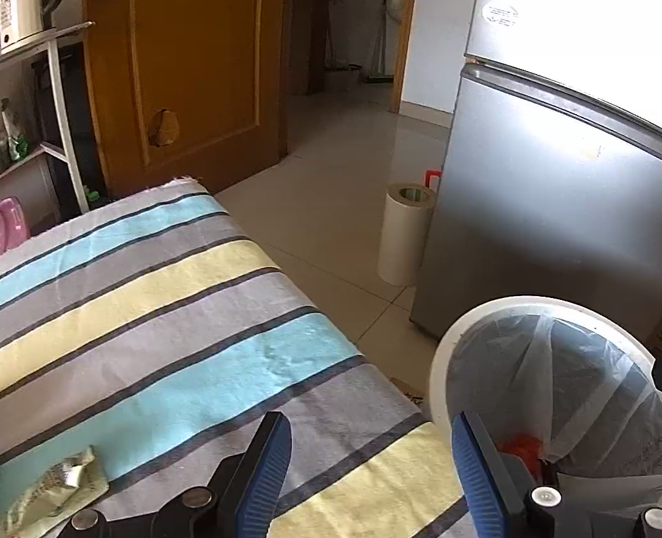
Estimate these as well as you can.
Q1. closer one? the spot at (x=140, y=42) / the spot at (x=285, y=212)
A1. spot at (x=140, y=42)

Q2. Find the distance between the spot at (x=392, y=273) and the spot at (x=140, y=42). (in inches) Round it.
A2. 40

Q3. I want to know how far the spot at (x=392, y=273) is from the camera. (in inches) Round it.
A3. 41

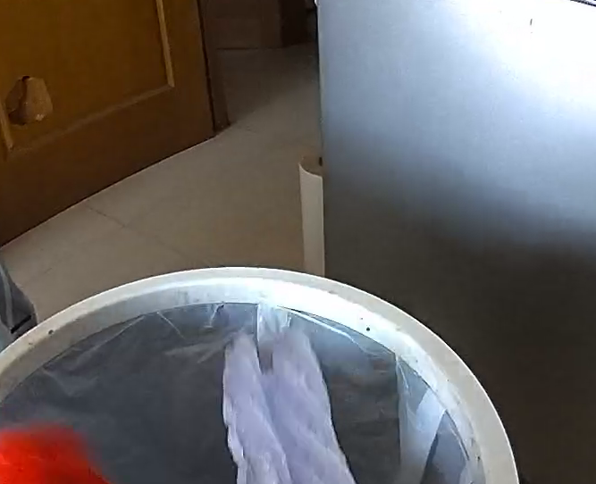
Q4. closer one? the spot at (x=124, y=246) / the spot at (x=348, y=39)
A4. spot at (x=348, y=39)

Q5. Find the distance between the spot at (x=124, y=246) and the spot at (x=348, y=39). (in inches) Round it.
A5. 32

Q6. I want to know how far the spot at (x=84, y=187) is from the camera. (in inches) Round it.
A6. 55

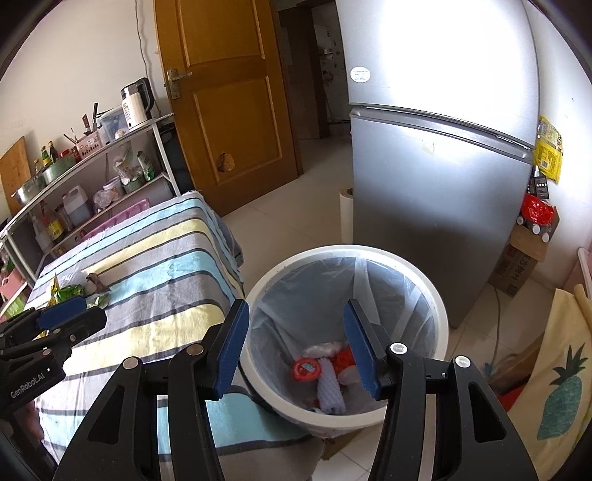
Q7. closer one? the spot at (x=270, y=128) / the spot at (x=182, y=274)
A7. spot at (x=182, y=274)

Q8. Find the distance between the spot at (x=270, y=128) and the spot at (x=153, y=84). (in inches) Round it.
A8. 35

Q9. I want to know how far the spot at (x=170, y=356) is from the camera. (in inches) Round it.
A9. 7

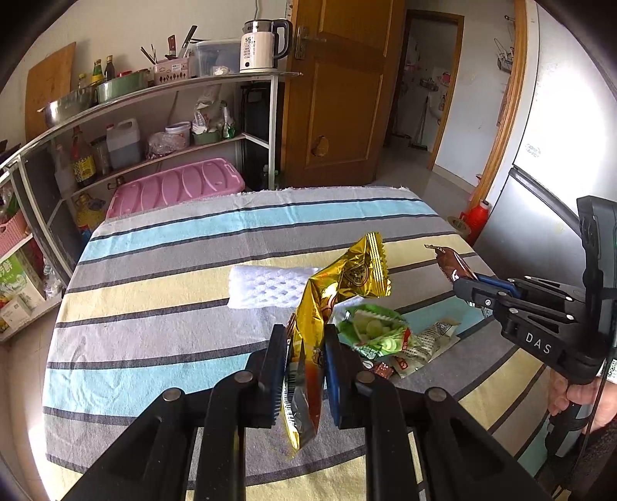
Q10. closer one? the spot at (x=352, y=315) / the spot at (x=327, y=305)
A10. spot at (x=327, y=305)

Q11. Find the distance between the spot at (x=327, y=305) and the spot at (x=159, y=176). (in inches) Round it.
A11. 41

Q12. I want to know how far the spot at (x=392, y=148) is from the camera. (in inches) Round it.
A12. 102

